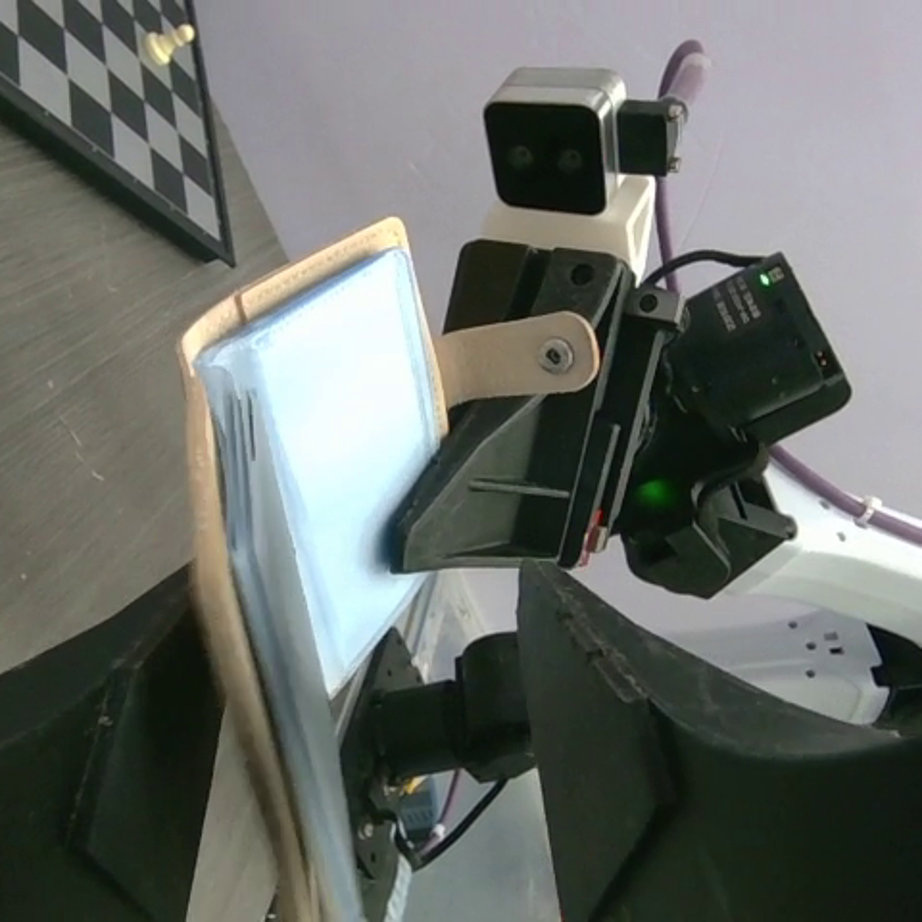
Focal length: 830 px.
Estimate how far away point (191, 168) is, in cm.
57.9
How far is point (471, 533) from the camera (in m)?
0.24
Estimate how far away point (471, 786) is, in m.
0.64
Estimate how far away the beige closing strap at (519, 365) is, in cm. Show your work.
True size ≈ 2.1 cm
Endpoints: (511, 320), (524, 394)
Apparent size = sqrt((524 - 511)^2 + (394 - 320)^2) = 75 px
Distance from the camera = focal length * true size / apparent size = 830 * 2.1 / 75 = 23.2 cm
